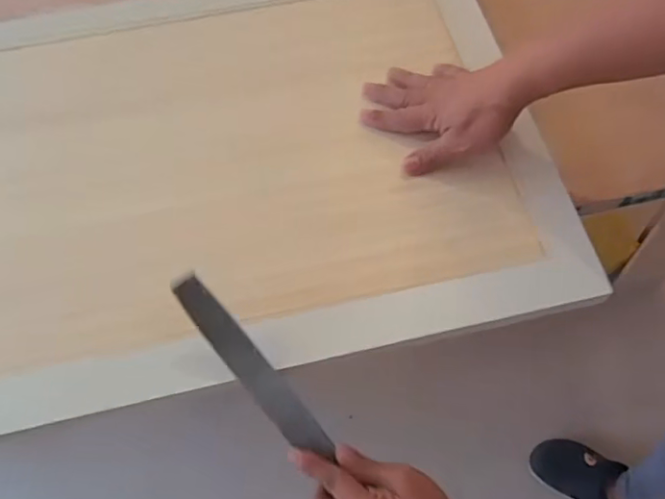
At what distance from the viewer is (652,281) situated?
3.921ft

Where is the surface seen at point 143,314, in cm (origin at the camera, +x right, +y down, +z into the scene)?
(-15.9, 5.7, 49.0)

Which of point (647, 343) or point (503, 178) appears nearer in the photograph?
point (503, 178)

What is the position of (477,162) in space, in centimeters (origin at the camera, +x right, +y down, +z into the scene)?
(13.9, -8.1, 53.8)

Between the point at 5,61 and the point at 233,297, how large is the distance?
382 millimetres

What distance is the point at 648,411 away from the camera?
1100mm

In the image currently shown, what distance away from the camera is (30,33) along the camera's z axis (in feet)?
2.152

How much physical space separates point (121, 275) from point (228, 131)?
18.0 cm

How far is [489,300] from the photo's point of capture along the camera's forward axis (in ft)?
1.554

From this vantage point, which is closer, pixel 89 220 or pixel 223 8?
pixel 89 220

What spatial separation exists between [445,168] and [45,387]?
0.393 m

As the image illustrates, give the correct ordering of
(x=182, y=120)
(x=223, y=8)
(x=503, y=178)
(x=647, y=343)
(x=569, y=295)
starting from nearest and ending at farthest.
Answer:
(x=569, y=295)
(x=503, y=178)
(x=182, y=120)
(x=223, y=8)
(x=647, y=343)

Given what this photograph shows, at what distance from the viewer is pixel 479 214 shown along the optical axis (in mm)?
505

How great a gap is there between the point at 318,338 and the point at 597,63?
30.6cm

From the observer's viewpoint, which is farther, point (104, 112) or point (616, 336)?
point (616, 336)

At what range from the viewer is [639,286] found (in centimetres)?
120.6

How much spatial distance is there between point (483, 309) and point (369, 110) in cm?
23.1

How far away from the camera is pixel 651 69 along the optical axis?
42.6 centimetres

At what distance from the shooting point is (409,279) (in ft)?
1.593

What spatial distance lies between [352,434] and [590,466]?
48.6 centimetres

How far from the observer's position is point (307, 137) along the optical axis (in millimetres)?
583

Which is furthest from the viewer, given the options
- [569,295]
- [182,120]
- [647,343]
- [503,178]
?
[647,343]

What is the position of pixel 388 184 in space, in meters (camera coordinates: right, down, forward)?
(0.055, -0.061, 0.540)
